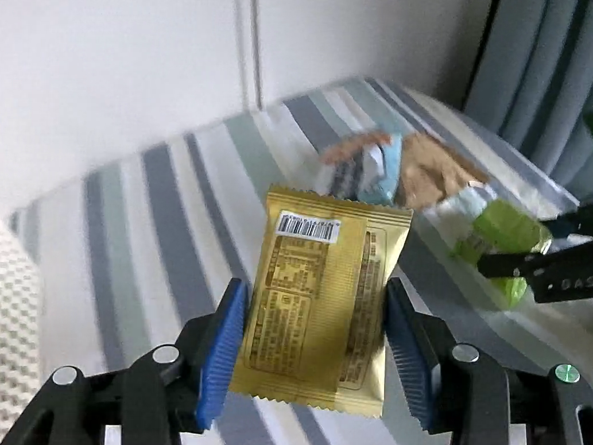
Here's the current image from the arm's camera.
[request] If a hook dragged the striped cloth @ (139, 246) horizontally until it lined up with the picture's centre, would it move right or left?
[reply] right
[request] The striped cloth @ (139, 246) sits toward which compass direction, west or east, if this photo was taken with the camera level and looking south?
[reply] east
